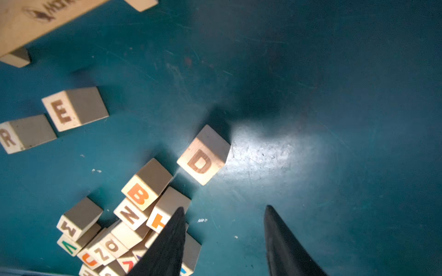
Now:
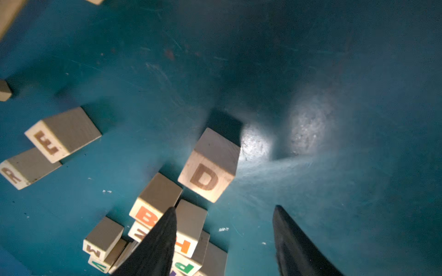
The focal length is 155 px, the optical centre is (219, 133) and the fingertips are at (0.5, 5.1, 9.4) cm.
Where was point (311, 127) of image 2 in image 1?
[286, 138]
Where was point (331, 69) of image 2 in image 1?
[305, 97]
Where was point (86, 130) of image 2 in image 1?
[97, 108]
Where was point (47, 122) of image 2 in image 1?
[68, 93]
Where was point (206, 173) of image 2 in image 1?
[202, 158]
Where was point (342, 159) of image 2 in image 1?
[306, 166]
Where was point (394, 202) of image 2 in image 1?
[340, 206]
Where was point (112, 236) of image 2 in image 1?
[91, 216]
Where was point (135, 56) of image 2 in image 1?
[158, 56]
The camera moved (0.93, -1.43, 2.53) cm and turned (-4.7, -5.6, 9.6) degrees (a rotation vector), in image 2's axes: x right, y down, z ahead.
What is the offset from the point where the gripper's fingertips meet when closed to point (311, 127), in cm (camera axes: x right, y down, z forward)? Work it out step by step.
Same point in image 1: (286, 138)
Lens distortion: small, but non-square pixels can throw off triangulation
Depth ≈ 10.2 cm
Right of the camera = (x − centre x) × depth / focal length = (311 − 219) × 10.2 / 155 = 6.1 cm
Down from the camera = (y − centre y) × depth / focal length = (127 − 133) × 10.2 / 155 = -0.4 cm
From the fingertips = (right, down, depth) − fingertips = (6.1, -0.4, 10.2) − (0.5, 5.1, 9.4) = (5.6, -5.5, 0.8) cm
Between the fingers? no
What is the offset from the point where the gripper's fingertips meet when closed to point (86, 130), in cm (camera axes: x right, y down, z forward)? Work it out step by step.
Same point in image 1: (97, 108)
Lens distortion: small
Corrected for the turn = (97, 108) rotated by (4.7, 5.6, -9.6) degrees = (115, 115)
Parallax in x = 115 − 86 = 29 px
Pixels from centre = 115 − 219 = -104 px
Depth = (focal length × move right − pixels from centre × move ahead) / parallax = (155 × 0.93 − (-104) × 2.53) / 29 = (144.15 − (-263.12)) / 29 = 407.27 / 29 = 14.0 cm
Right of the camera = (x − centre x) × depth / focal length = (86 − 219) × 14.0 / 155 = -12.0 cm
Down from the camera = (y − centre y) × depth / focal length = (130 − 133) × 14.0 / 155 = -0.3 cm
From the fingertips = (right, down, depth) − fingertips = (-12.0, -0.3, 14.0) − (0.5, 5.1, 9.4) = (-12.5, -5.4, 4.6) cm
Between the fingers? no
